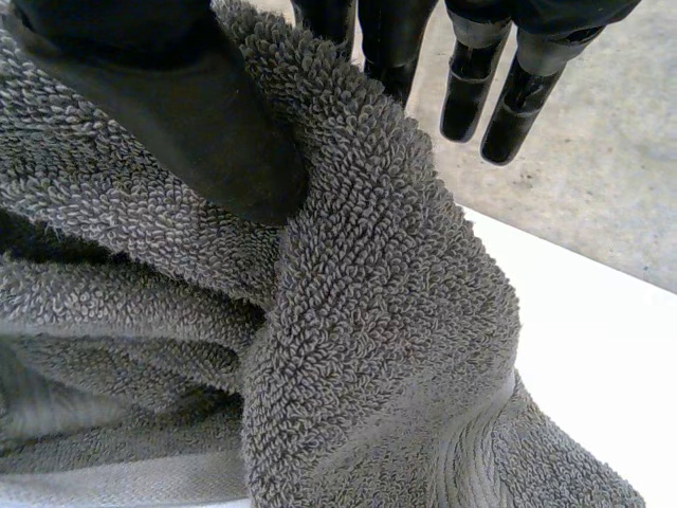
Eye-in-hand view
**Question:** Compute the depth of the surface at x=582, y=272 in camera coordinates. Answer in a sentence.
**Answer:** In camera coordinates, the surface at x=582, y=272 has a depth of 21.3 in.

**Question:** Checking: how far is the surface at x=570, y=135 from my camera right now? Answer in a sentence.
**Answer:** The depth at the surface at x=570, y=135 is 22.3 in.

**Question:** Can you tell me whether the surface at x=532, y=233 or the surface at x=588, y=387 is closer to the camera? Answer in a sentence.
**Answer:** Between the surface at x=588, y=387 and the surface at x=532, y=233, the nearer to the camera turns out to be the surface at x=588, y=387.

